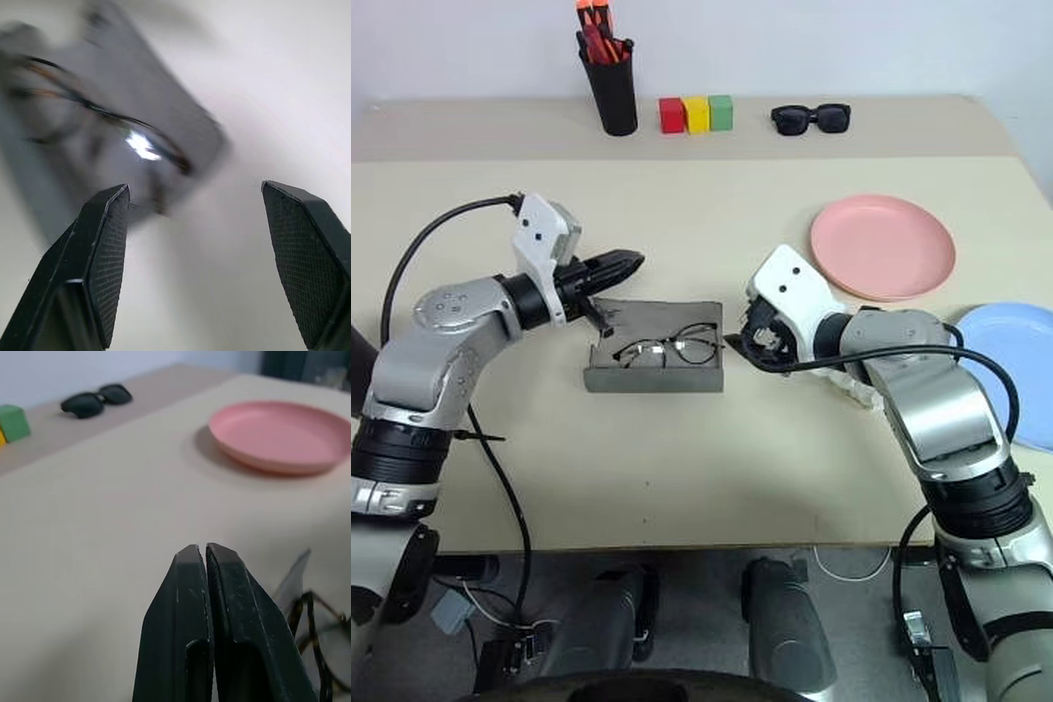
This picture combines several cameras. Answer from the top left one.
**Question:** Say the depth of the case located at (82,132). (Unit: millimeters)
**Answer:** approx. 189 mm

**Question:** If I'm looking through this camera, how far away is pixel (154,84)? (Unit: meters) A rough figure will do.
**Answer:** approx. 0.21 m

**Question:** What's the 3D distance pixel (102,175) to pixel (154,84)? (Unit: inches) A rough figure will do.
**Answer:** approx. 3 in

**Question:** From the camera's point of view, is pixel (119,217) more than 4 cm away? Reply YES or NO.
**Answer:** YES

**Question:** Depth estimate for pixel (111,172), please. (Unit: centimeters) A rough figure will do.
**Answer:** approx. 18 cm

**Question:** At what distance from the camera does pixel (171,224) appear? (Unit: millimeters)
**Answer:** approx. 164 mm

